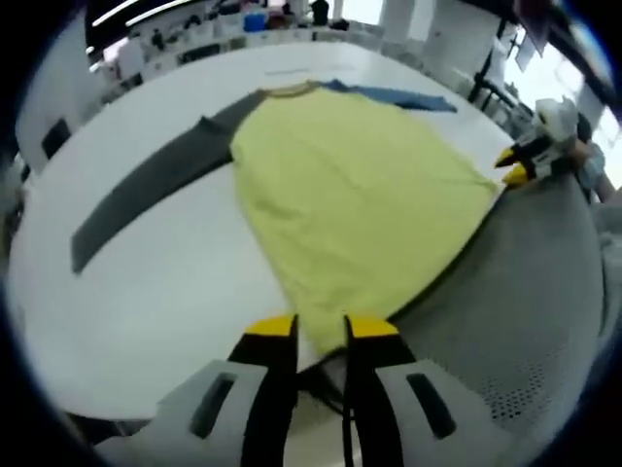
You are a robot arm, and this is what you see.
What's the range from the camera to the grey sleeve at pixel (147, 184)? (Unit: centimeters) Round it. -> Around 21 cm
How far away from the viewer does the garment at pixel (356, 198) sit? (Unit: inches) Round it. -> Around 9 in
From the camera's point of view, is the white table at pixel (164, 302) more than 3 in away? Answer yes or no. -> Yes
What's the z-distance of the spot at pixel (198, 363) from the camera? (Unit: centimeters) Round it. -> Around 12 cm
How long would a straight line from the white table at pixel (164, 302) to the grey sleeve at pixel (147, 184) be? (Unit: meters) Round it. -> Around 0.17 m
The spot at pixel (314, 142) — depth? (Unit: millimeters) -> Around 262 mm
